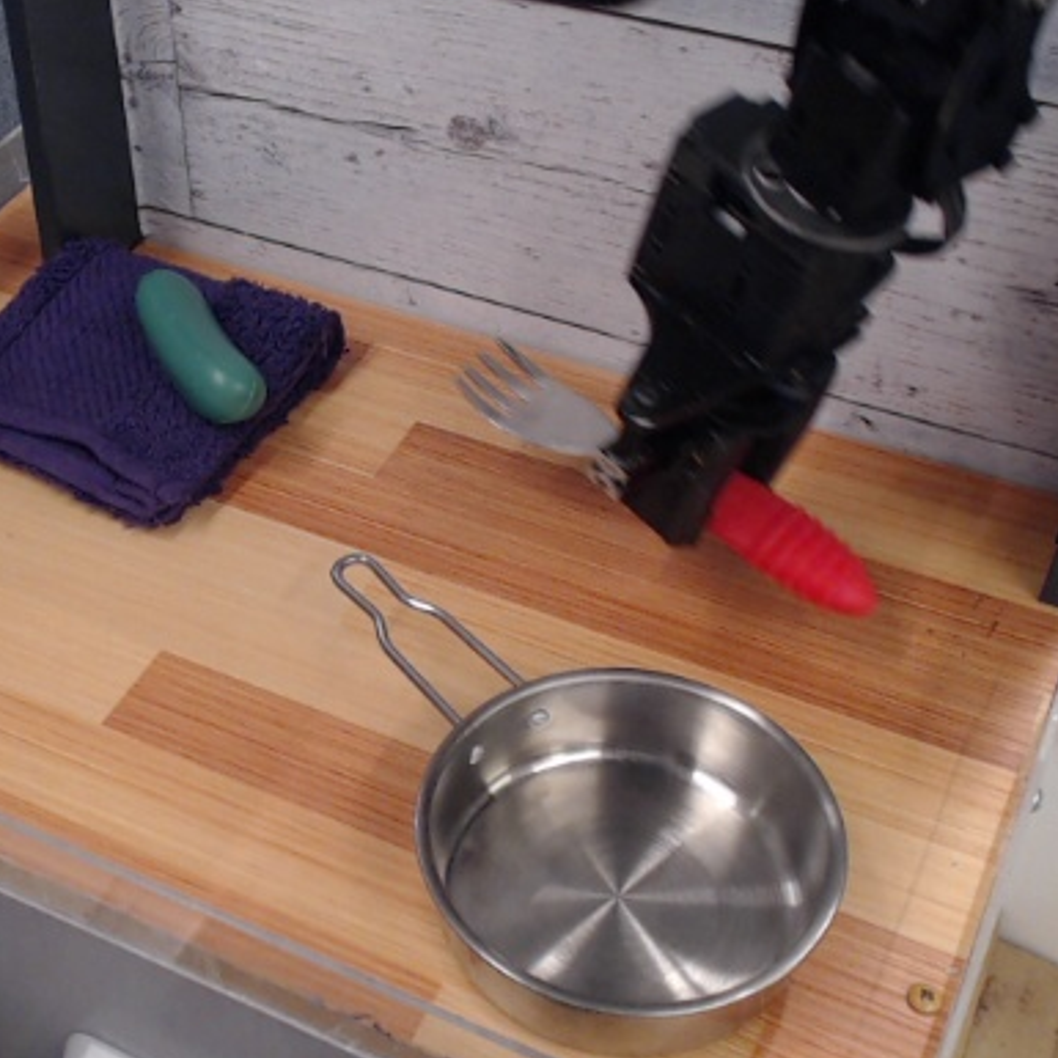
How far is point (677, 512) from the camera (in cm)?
43.8
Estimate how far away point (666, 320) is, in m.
0.413
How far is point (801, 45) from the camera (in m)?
0.369
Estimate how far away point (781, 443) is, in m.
0.452
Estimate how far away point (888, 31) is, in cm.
36.3
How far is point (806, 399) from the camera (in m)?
0.438
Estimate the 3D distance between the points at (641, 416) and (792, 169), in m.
0.065
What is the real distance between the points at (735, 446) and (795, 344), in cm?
2.9
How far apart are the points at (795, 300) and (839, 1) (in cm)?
6.6
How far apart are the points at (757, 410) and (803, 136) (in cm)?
10.0
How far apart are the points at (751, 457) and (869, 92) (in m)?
0.130
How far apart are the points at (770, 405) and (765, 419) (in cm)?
0.5
